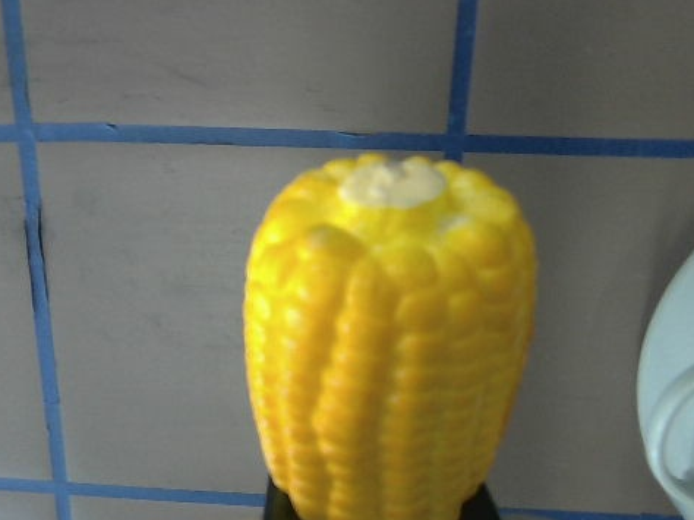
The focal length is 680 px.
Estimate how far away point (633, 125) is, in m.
0.357
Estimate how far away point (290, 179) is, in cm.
37.8
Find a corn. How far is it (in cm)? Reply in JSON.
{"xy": [388, 299], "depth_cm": 9.8}
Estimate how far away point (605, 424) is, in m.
0.409
